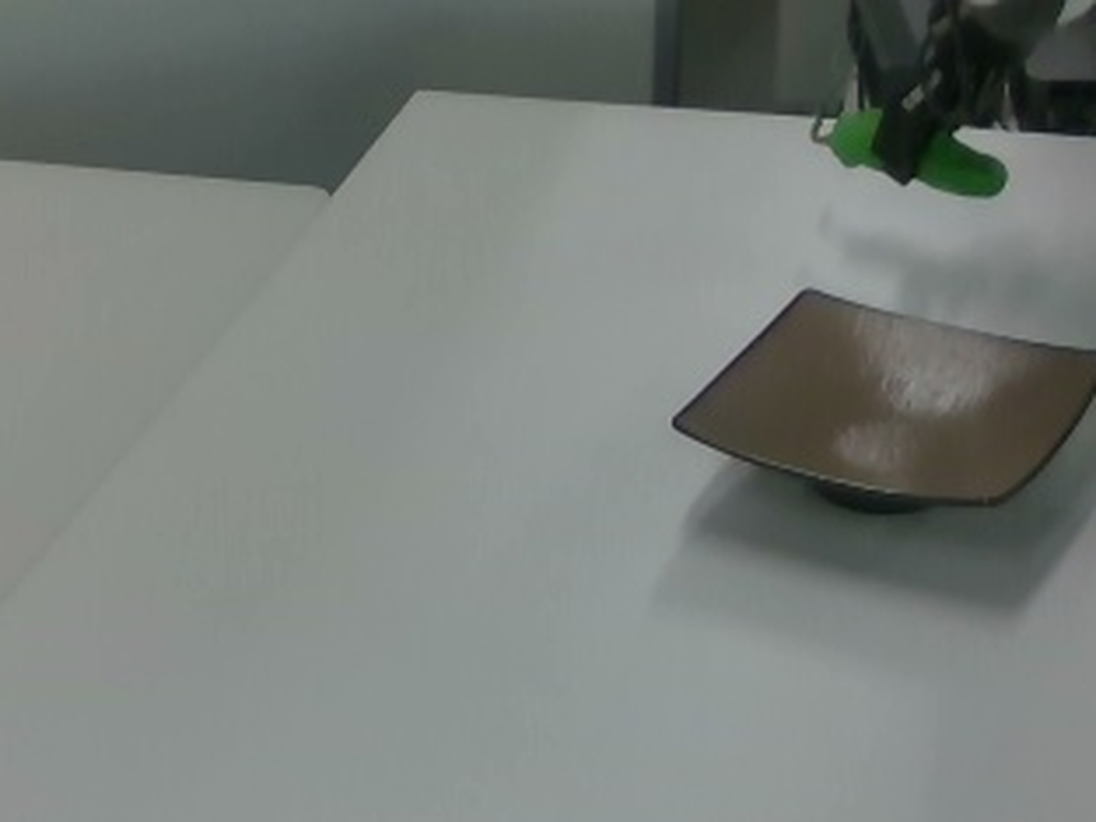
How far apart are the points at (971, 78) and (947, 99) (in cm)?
2.2
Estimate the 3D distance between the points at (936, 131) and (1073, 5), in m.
0.254
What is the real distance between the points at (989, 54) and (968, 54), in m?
0.014
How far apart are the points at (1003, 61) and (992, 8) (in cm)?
18.9
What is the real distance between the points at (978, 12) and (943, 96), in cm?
19.8
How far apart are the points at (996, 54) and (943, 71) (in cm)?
3.8
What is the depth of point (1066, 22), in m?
1.263
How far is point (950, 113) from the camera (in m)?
1.486
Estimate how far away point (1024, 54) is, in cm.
143.6
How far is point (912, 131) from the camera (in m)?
1.470
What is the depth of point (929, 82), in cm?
146.2
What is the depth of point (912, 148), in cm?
148.9
